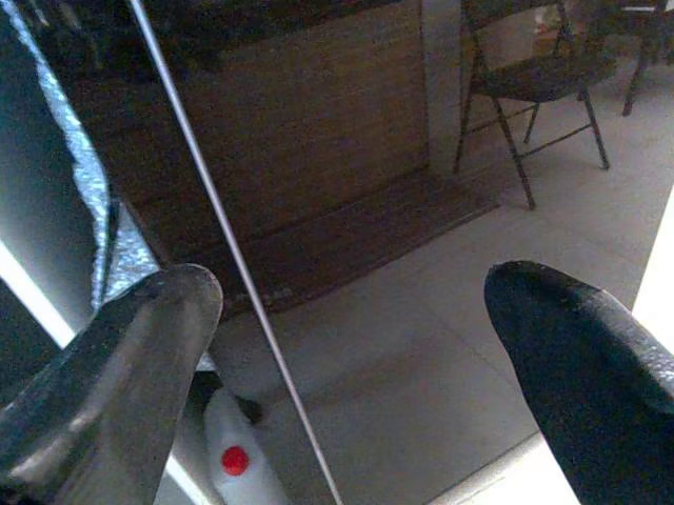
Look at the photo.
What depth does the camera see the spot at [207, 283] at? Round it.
4 inches.

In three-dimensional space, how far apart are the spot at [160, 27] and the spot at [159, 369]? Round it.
7 inches.

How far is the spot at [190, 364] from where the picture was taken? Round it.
3 inches.

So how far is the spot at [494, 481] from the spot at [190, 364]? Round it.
32 inches.

